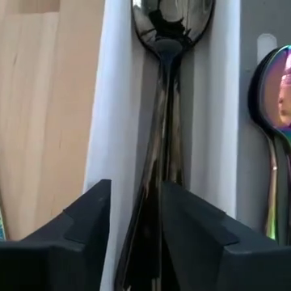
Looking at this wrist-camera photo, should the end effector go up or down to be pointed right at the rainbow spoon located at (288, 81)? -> up
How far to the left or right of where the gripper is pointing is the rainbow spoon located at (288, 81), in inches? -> right: 3.2 inches
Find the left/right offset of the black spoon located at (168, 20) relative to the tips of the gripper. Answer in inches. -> right: 0.8 inches
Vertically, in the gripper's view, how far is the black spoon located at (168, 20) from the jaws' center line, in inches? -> up: 2.9 inches
